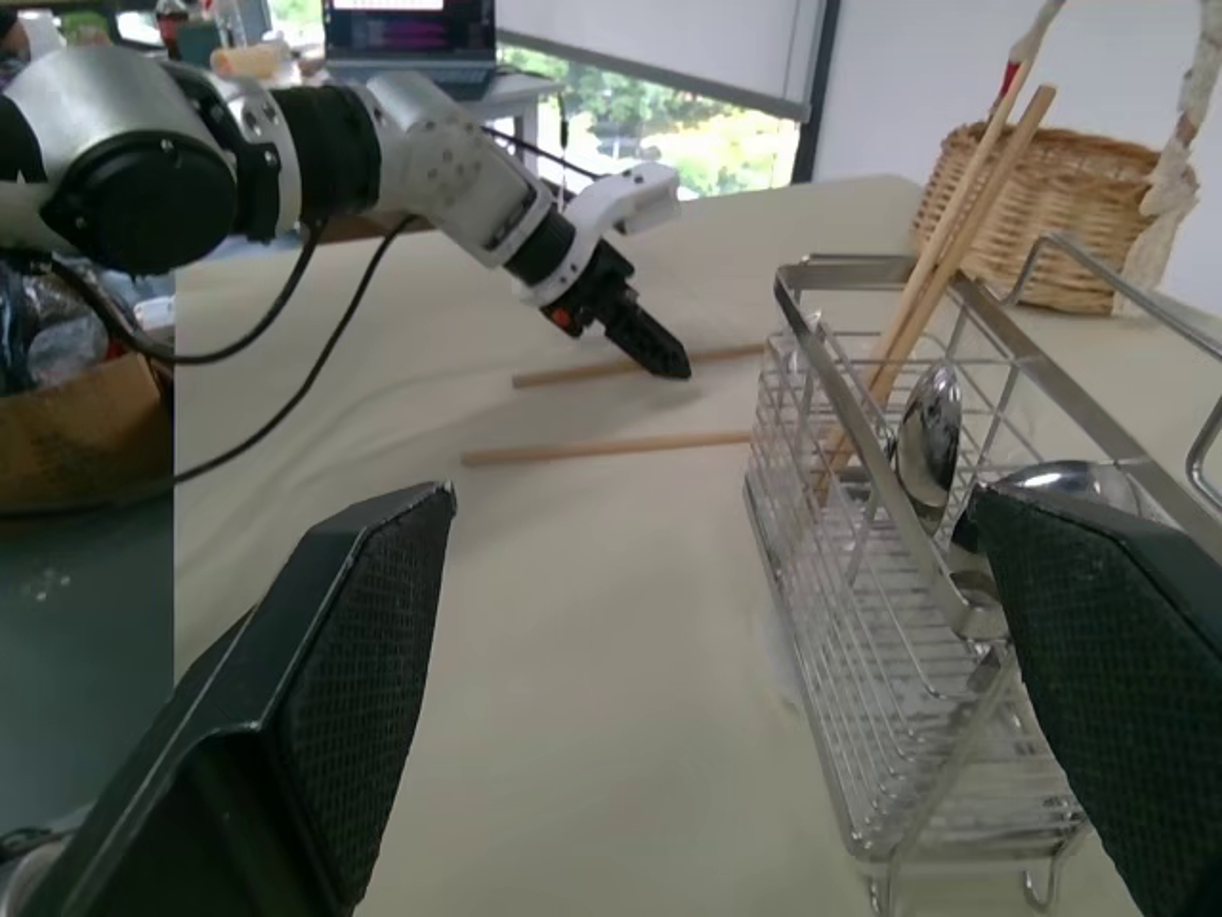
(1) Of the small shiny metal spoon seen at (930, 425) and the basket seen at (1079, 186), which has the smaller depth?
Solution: the small shiny metal spoon
